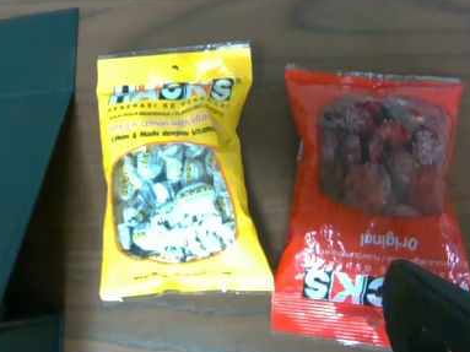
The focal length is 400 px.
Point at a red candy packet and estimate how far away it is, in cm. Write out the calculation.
Location: (373, 217)
Edges: (371, 345), (387, 75)
Span in the image = sqrt((387 - 371)^2 + (345 - 75)^2) = 270 px
Real span: about 16.5 cm
Depth = focal length * real span / span in the image = 400 * 16.5 / 270 = 24.4 cm
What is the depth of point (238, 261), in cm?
23.8
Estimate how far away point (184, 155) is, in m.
0.258
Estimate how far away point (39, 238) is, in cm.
28.7
